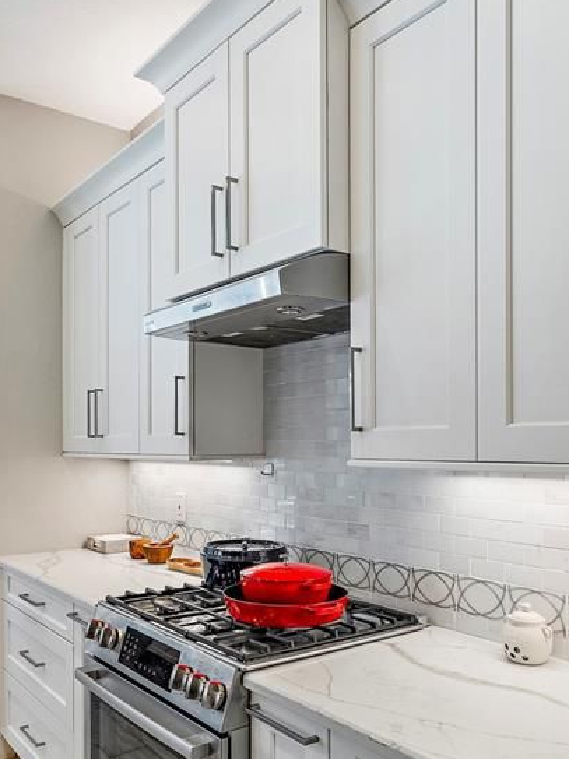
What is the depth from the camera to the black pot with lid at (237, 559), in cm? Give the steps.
Edges: (201, 564), (288, 557)
Actual size across the line of sight ~ 26.3 cm
Apparent size = sqrt((288 - 201)**2 + (564 - 557)**2) = 87 px
Focal length ~ 700 px
Distance = focal length * actual size / apparent size = 700 * 26.3 / 87 = 211.6 cm
